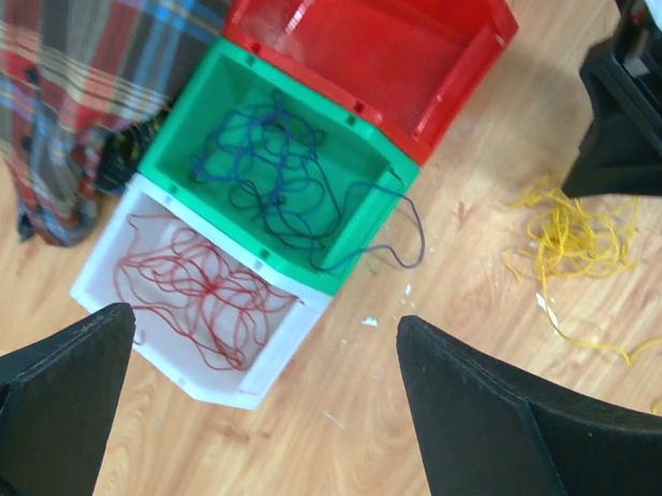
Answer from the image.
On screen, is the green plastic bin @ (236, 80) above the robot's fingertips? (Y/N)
Y.
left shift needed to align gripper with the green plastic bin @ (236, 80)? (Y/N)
Y
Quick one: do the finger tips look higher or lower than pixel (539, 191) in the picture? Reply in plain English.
The finger tips are lower in the picture.
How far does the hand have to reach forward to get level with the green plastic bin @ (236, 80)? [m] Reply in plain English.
The along-axis distance from the fingertips to the green plastic bin @ (236, 80) works out to 0.280 meters.
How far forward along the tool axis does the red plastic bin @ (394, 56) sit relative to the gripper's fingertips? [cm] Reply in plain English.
The red plastic bin @ (394, 56) lies ahead of the gripper tips, along the gripper axis, by 29.6 centimeters.
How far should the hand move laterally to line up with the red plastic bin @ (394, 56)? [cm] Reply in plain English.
To be in line with the red plastic bin @ (394, 56), the fingertips should slide 10.2 centimeters right.
